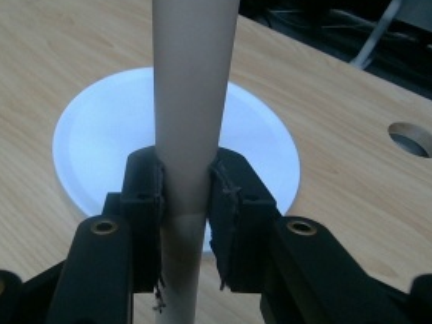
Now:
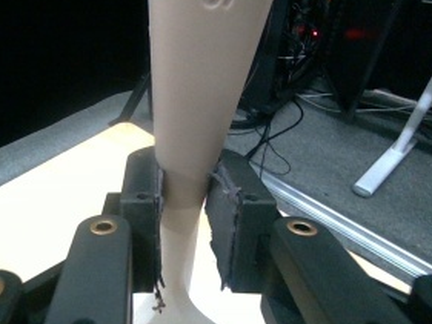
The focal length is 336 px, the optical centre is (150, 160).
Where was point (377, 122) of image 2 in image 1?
[339, 39]
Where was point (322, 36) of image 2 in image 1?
out of view
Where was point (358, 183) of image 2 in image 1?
hidden
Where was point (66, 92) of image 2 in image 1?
out of view
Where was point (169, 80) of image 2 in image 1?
moved
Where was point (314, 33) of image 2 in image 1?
out of view
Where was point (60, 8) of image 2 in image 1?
out of view
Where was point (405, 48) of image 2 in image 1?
out of view
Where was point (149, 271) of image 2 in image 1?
on the gripper
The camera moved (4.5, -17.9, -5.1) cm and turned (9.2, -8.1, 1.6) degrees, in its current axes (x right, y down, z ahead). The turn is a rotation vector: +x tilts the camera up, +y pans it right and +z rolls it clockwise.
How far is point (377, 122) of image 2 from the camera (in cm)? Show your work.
In image 1: (339, 39)
Lens distortion: small
With the camera's turn undone = (339, 39) rotated by (-9.2, 8.1, -1.6) degrees = (393, 83)
Parallax in y = 83 - 122 = -39 px
Pixels from centre = 83 - 160 = -77 px
Depth = (focal length * move down - pixels from centre * move ahead) / parallax = (336 * (-17.9) - (-77) * (-5.1)) / (-39) = (-6014.4 - 392.7) / (-39) = -6407.1 / (-39) = 164.3 cm
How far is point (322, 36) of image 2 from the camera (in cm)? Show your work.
In image 1: out of view, so can't triangulate
Depth by eye ~ 172.4 cm
